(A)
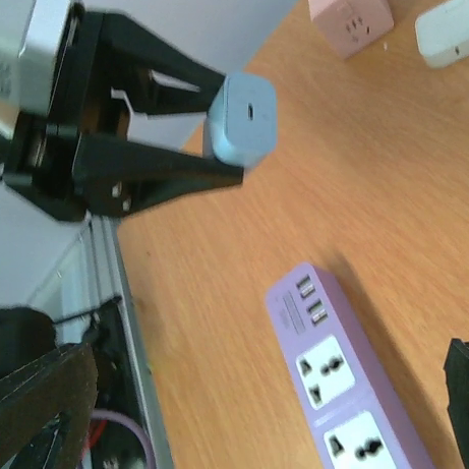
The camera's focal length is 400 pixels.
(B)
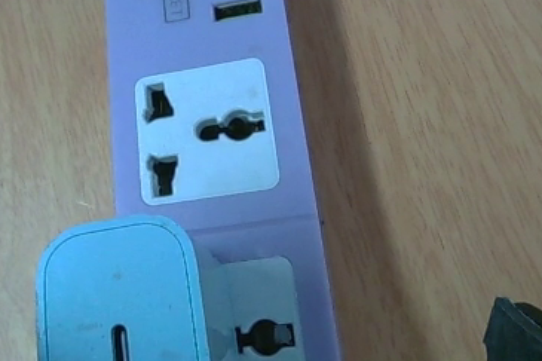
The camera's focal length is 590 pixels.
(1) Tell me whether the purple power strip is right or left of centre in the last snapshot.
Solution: left
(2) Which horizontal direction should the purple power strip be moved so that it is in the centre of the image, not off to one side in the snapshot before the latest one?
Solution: left
